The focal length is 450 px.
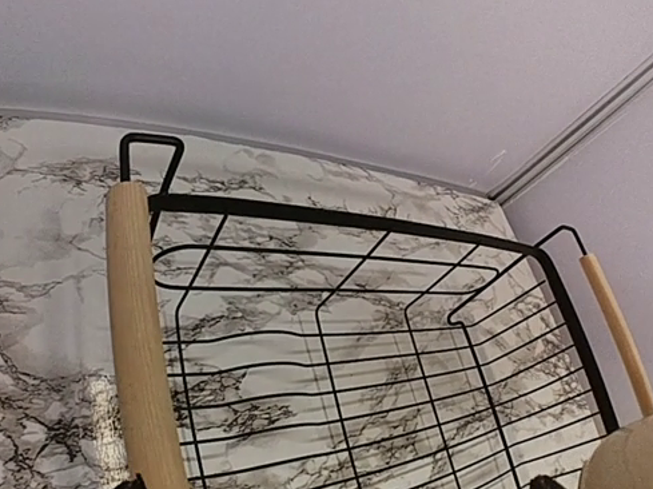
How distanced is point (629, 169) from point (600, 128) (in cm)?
9.4

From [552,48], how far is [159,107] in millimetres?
529

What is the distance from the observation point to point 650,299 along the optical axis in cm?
61.7

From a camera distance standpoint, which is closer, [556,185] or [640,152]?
[640,152]

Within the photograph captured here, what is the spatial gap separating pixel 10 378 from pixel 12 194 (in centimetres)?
16.9

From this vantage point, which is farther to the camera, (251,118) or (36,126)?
(251,118)

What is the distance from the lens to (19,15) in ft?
1.038

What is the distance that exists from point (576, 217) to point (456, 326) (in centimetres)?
38.4

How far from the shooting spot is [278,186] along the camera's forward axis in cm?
52.4

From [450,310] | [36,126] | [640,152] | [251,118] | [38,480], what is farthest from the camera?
[640,152]

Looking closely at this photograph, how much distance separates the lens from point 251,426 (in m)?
0.345

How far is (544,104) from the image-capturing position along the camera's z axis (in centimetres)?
65.8

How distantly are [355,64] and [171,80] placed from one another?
212 mm

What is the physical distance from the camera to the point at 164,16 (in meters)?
0.381

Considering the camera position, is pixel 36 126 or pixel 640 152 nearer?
pixel 36 126

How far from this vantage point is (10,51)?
342mm

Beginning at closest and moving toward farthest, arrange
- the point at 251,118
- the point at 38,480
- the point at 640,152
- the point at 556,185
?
the point at 38,480, the point at 251,118, the point at 640,152, the point at 556,185

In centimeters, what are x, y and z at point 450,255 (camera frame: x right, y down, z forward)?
(18.1, 1.5, 64.0)

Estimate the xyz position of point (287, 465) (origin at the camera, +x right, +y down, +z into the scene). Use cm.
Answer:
(-3.3, 18.2, 34.1)

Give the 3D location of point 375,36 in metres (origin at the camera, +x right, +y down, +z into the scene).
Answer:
(0.055, -0.238, 0.477)

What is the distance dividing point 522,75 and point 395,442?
0.525 m

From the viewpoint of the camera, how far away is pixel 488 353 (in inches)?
22.24

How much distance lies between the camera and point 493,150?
29.00 inches
